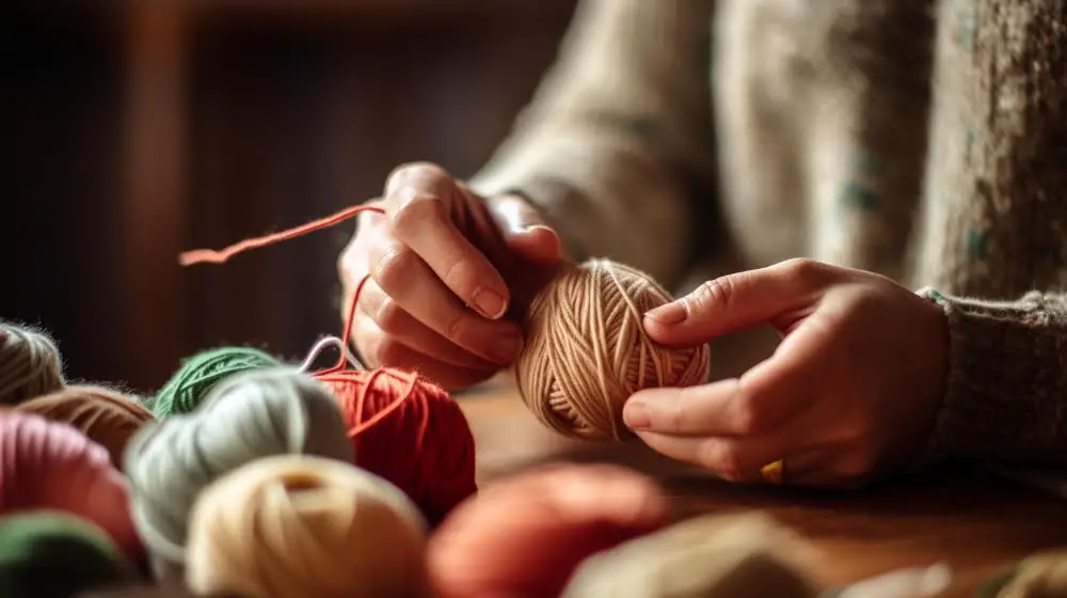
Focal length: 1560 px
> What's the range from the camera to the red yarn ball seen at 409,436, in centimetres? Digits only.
57.8
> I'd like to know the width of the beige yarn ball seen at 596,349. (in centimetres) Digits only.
7.3
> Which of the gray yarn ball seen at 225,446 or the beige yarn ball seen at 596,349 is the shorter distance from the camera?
gray yarn ball
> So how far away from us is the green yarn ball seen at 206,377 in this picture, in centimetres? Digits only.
62.2
